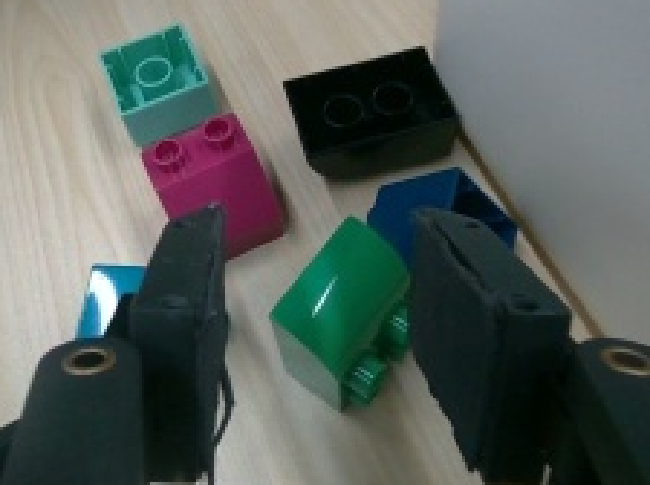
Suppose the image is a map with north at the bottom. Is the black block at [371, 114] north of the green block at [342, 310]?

no

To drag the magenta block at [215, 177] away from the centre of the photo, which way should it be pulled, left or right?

left

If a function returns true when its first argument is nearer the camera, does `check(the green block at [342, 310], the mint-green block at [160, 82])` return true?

yes

